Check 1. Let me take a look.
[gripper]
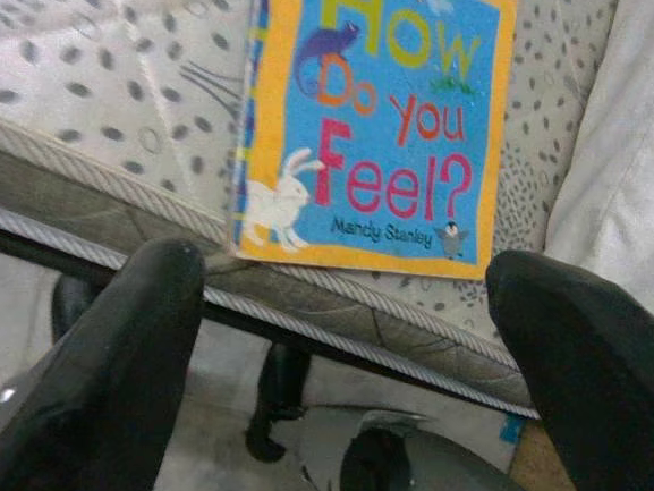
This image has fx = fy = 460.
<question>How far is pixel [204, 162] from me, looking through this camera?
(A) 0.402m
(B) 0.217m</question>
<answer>B</answer>
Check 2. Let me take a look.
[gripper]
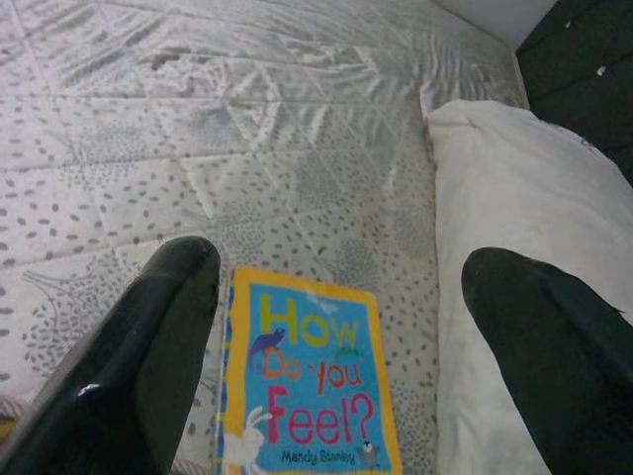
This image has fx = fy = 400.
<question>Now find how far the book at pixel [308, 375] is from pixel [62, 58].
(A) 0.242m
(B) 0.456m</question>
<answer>B</answer>
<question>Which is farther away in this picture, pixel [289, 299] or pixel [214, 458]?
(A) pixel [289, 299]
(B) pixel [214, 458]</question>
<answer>A</answer>
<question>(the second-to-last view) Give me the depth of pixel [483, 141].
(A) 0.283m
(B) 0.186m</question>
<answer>A</answer>
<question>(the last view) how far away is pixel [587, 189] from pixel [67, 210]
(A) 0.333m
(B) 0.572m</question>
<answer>B</answer>
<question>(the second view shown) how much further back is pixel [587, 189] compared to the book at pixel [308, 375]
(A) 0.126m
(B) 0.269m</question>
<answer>A</answer>
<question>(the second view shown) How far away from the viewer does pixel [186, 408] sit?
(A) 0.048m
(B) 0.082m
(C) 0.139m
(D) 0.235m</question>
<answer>B</answer>
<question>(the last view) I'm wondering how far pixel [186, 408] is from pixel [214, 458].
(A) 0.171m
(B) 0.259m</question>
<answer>B</answer>
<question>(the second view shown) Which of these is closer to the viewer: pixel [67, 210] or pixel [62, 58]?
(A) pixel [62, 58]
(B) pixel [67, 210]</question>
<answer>B</answer>
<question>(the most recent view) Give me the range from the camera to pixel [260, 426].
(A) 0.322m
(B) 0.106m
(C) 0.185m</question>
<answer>A</answer>
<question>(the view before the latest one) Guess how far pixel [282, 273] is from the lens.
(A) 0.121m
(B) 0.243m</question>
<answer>B</answer>
